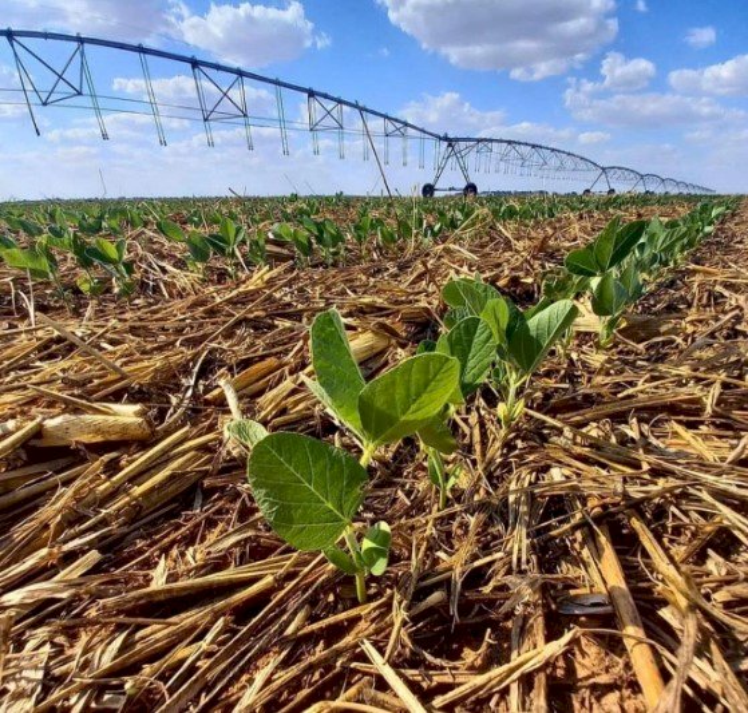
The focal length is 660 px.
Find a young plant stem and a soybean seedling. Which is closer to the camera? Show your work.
Young plant stem: pixel (359, 571), depth ≈ 27.5 cm
Soybean seedling: pixel (331, 472), depth ≈ 24.7 cm
Depths: 24.7 < 27.5
Closer: soybean seedling
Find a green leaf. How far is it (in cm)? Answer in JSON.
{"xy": [336, 368], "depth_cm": 26.4}
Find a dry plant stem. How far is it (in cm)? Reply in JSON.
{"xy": [629, 618], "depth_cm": 26.1}
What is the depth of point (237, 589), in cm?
29.9
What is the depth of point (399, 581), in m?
0.29
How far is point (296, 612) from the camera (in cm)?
28.3
